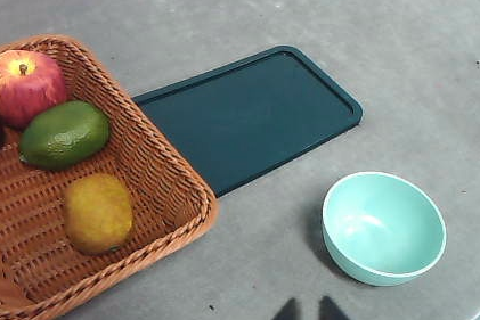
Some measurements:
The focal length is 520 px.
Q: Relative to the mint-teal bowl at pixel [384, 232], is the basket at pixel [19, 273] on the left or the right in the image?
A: Left.
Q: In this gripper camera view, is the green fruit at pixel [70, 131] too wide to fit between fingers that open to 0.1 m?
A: No.
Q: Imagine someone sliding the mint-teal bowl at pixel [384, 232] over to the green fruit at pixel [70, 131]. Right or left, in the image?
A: Left.
